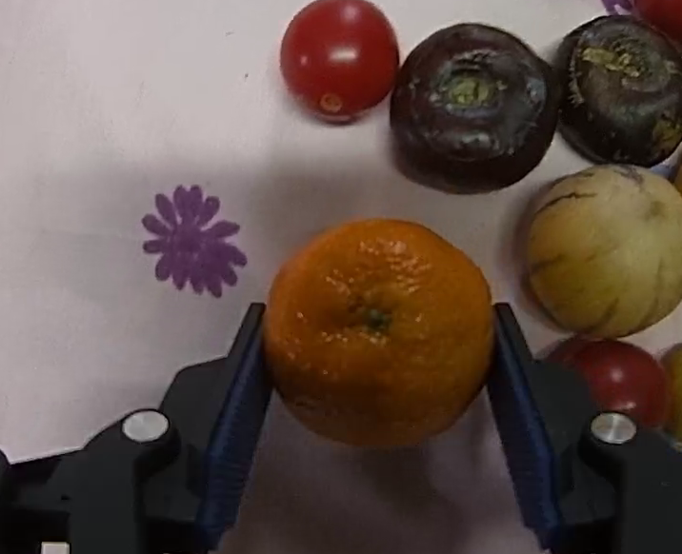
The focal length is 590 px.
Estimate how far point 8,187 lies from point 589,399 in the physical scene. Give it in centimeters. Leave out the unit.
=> 14.5
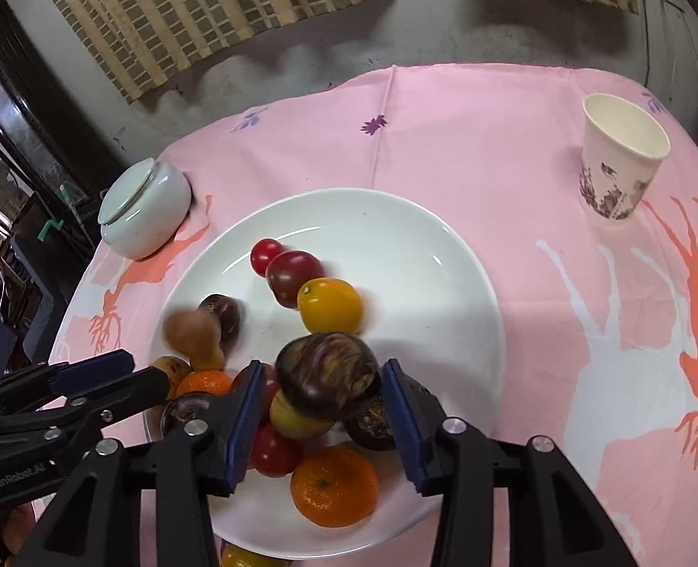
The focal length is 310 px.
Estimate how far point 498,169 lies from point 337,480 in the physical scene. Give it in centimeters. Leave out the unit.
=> 25.3
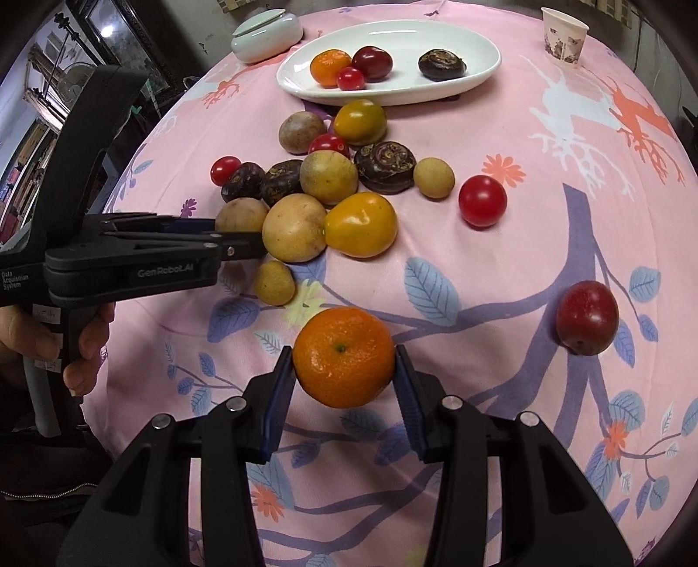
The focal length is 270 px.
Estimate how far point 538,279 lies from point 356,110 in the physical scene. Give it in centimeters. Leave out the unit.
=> 17.1
